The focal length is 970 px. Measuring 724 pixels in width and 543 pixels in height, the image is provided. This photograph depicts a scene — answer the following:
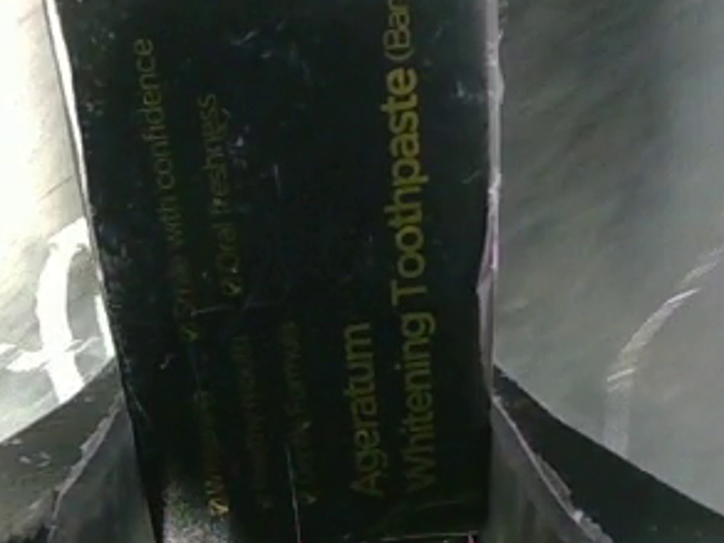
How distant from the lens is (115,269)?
9.7 cm

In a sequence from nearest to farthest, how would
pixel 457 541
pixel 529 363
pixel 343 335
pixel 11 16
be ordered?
pixel 457 541, pixel 343 335, pixel 11 16, pixel 529 363

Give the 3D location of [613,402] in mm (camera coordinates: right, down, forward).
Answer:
(42, 22, 166)

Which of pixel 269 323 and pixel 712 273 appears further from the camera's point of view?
pixel 712 273

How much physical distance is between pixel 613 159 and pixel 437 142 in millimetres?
60

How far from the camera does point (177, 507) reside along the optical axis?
88 millimetres

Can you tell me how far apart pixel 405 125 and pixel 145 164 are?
1.00 inches

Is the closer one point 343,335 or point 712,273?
point 343,335

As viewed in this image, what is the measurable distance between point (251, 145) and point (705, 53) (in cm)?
7.6

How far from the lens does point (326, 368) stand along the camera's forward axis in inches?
4.03

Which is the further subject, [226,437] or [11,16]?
[11,16]

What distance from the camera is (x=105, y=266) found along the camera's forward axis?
0.320 ft

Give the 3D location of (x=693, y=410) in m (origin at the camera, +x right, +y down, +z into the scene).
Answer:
(0.056, 0.023, 0.167)

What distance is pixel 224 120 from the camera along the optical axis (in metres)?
0.092

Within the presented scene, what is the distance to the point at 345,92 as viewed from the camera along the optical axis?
0.299 ft

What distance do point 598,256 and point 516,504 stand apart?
7.6 centimetres

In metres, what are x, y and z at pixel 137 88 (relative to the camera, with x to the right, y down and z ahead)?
(-0.021, -0.017, 0.090)

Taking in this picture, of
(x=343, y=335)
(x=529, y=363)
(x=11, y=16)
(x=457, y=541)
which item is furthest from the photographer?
(x=529, y=363)

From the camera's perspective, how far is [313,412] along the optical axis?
0.104 metres

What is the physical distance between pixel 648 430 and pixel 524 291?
36 millimetres

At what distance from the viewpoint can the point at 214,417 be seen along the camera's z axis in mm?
104

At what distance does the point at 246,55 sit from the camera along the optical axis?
8.9 centimetres
